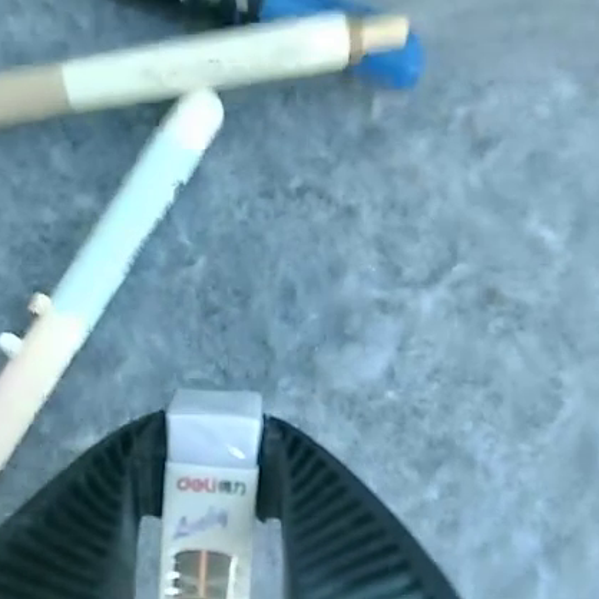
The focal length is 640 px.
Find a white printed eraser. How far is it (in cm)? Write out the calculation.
Pixel: (215, 489)
Endpoints: (162, 520), (252, 525)
Span in the image = √((252 - 162)² + (525 - 520)²) = 90 px
Real span ≈ 1.6 cm
Distance = focal length · real span / span in the image = 640 · 1.6 / 90 = 11.4 cm
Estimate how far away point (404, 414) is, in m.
0.166
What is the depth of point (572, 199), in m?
0.168
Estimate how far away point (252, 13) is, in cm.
15.3
